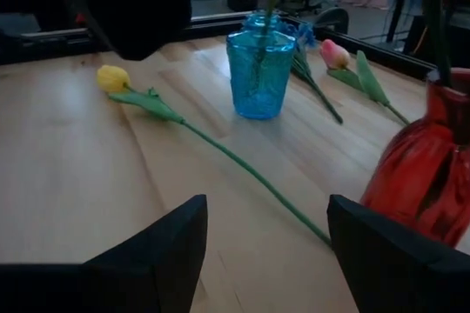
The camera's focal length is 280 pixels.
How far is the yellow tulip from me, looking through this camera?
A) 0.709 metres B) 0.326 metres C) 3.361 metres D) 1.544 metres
B) 0.326 metres
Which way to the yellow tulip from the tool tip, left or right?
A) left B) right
A) left
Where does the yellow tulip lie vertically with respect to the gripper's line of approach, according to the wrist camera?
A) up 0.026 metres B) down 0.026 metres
A) up 0.026 metres
